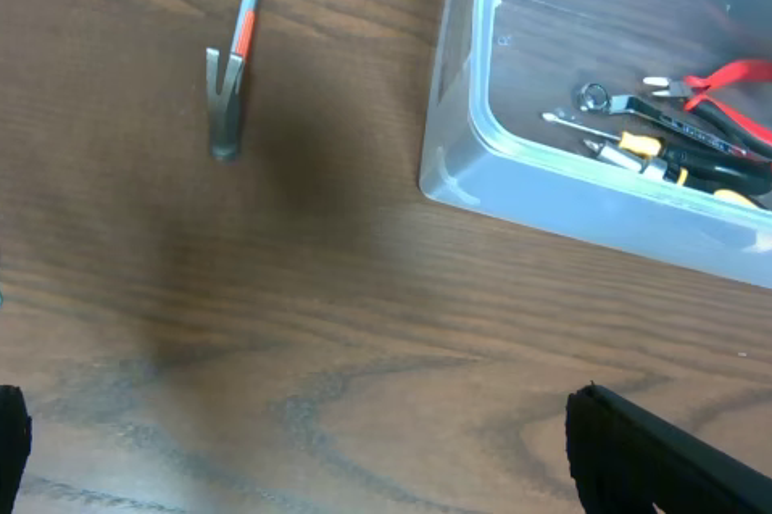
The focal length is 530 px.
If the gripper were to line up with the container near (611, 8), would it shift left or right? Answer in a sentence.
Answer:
To center on the container near (611, 8), the arm must translate right.
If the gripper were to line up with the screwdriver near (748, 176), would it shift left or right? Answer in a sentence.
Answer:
To center on the screwdriver near (748, 176), the arm must translate right.
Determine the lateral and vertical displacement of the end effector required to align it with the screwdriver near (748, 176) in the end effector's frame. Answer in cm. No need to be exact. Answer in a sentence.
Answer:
The sideways and vertical offset from the gripper's axis to the screwdriver near (748, 176) is 26 cm right and 4 cm down.
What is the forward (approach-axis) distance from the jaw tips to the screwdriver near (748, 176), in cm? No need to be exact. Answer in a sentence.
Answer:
Only counting the approach direction, the screwdriver near (748, 176) is forward of the fingertip plane by 22 cm.
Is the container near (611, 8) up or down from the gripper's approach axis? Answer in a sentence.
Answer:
In the tool frame, the vertical direction toward the container near (611, 8) is up.
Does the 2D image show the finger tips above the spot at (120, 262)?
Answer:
No.
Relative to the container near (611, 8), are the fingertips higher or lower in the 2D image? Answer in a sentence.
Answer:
The fingertips are lower in the 2D image.
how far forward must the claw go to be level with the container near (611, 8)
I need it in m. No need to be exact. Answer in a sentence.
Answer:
Along the gripper's pointing direction, the container near (611, 8) lies ahead of the fingertips by 0.32 m.
